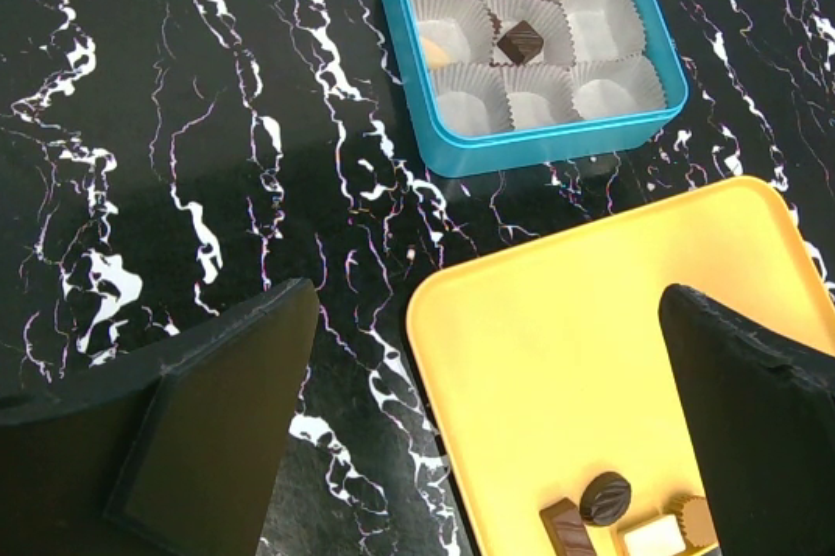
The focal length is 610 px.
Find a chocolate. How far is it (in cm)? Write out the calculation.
Pixel: (606, 497)
Opposite edges: (581, 499), (630, 499)
Span in the image = 630 − 581 = 49 px
True span ≈ 3.0 cm
Depth = focal length × true span ÷ span in the image = 610 × 3.0 ÷ 49 = 37.3 cm
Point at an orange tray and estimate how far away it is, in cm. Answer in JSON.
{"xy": [541, 352], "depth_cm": 39.7}
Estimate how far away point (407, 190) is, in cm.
41.0
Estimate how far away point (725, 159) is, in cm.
48.4
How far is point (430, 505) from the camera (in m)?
0.356
